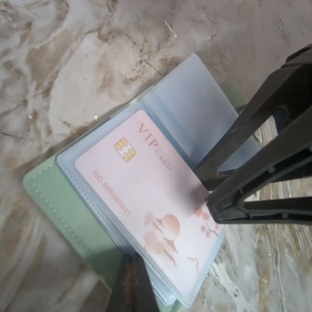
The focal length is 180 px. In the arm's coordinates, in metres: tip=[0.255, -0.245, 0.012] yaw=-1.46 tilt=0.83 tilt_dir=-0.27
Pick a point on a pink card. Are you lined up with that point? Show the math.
Pink card: at (142, 194)
Where the gripper would land if it went straight down: (125, 265)
Error right in the image ~ 0.006 m
Error up in the image ~ 0.035 m
Image right, in the arm's axes = (cos(yaw), sin(yaw)) = (cos(-1.46), sin(-1.46)) = (0.111, -0.994)
Image up, in the arm's axes = (-sin(yaw), cos(yaw)) = (0.994, 0.111)
Move = error right * image right + error up * image up = 0.006 * (0.111, -0.994) + 0.035 * (0.994, 0.111) = (0.035, -0.002) m
New position = tip + move = (0.255, -0.245) + (0.035, -0.002) = (0.290, -0.247) m
Distance to move = sqrt(0.035**2 + (-0.002)**2) = 0.035 m
Lined up (within 0.02 m)? 0.035 >= 0.02, so no
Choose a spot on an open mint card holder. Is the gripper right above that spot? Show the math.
Open mint card holder: at (59, 194)
Where the gripper would land if it went straight down: (125, 265)
Error right in the image ~ -0.037 m
Error up in the image ~ 0.034 m
Image right, in the arm's axes = (cos(yaw), sin(yaw)) = (cos(-1.46), sin(-1.46)) = (0.111, -0.994)
Image up, in the arm's axes = (-sin(yaw), cos(yaw)) = (0.994, 0.111)
Move = error right * image right + error up * image up = -0.037 * (0.111, -0.994) + 0.034 * (0.994, 0.111) = (0.030, 0.041) m
New position = tip + move = (0.255, -0.245) + (0.030, 0.041) = (0.285, -0.204) m
Distance to move = sqrt(0.030**2 + 0.041**2) = 0.051 m
Lined up (within 0.02 m)? 0.051 >= 0.02, so no
